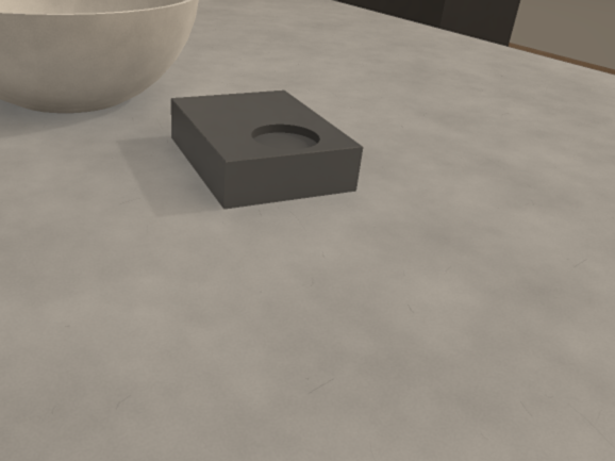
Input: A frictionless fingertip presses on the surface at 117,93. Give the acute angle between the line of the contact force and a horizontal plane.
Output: 46°
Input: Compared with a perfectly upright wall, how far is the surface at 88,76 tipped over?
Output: 31°
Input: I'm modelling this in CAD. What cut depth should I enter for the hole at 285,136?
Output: 0.2 inches
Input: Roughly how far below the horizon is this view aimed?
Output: 29°
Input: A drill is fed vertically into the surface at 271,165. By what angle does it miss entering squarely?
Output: 90°
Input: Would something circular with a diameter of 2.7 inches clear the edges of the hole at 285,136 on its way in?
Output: no
